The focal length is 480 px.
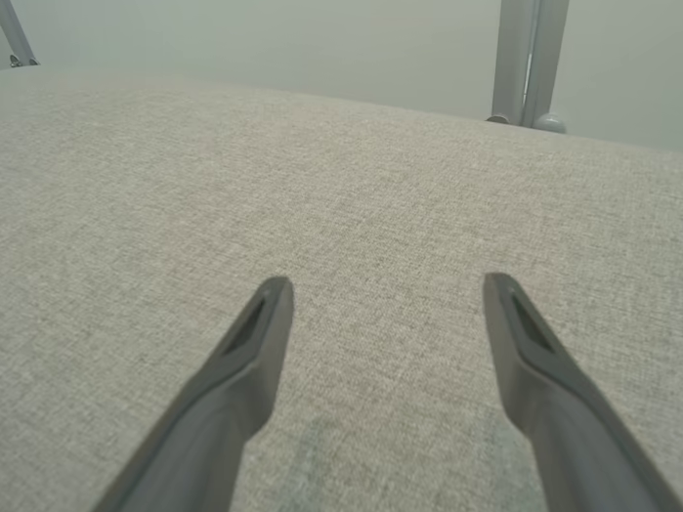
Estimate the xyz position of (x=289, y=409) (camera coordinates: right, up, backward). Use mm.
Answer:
(-14, -43, -136)

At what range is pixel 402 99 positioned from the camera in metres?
0.654

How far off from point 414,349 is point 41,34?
3.715 ft

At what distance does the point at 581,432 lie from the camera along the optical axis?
7.0cm

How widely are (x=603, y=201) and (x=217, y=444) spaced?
0.641ft

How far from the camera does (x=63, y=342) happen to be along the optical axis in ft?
0.543

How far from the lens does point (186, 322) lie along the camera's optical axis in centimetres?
16.6

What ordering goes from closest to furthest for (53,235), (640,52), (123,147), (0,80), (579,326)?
(579,326) < (53,235) < (123,147) < (0,80) < (640,52)

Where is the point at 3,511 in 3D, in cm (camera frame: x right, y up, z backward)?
(-8.4, -6.4, -12.4)

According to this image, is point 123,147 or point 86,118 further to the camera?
point 86,118

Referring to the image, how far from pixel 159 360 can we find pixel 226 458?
0.090 m

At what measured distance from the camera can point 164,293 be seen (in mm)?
179

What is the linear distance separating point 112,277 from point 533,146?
22.3 centimetres

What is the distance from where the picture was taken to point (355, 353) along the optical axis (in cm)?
14.8

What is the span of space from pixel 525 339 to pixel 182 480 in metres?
0.060

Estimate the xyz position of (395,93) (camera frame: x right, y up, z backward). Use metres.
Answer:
(0.075, 0.222, -0.656)

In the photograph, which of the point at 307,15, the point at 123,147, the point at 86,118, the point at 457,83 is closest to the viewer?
the point at 123,147

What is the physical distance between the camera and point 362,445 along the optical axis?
125 millimetres

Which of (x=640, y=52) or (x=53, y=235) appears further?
(x=640, y=52)

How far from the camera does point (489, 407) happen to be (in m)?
0.129

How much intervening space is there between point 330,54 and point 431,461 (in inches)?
25.40

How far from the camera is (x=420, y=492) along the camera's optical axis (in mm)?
114

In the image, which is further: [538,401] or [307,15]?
[307,15]
